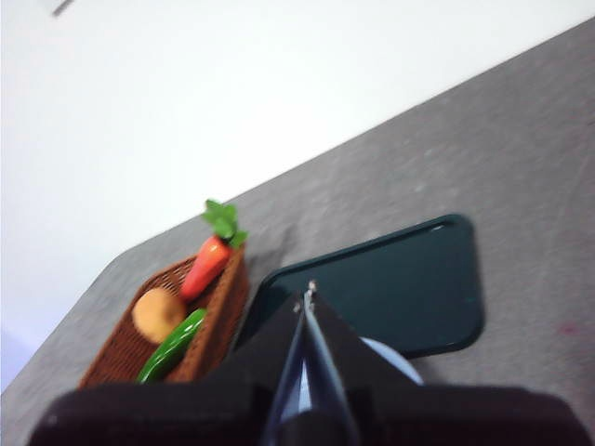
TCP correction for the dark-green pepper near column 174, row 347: 0.151 m left and 0.238 m down
